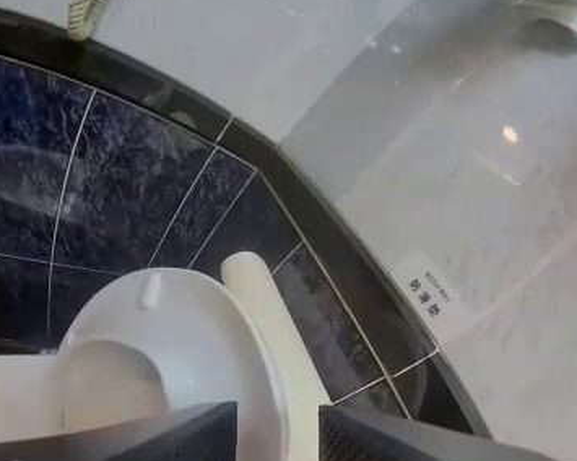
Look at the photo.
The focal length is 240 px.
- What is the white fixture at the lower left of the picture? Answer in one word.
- Toilet
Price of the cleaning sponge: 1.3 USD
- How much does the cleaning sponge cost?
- 1.3 USD
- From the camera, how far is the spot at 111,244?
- Looks like 0.484 metres.
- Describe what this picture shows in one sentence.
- A tilted view of a bathroom with a white toilet on a dark blue tiled floor, a pale wall with a small printed label, and dark gripper fingers at the bottom edge.
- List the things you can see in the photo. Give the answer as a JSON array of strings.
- ["white toilet", "cream cylindrical object", "dark blue tiles", "black tile border", "pale wall", "bath mat label", "gripper fingers"]
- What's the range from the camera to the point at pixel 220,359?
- The point at pixel 220,359 sits about 0.134 metres away.
